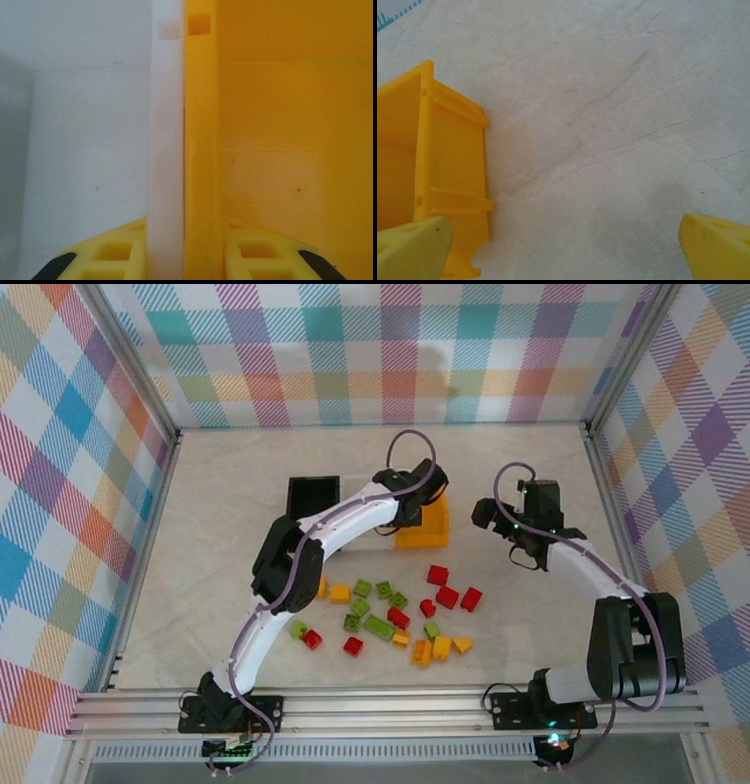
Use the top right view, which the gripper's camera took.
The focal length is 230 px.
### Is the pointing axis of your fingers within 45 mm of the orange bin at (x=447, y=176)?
Nope

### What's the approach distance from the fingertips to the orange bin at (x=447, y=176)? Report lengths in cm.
Approx. 8.1 cm

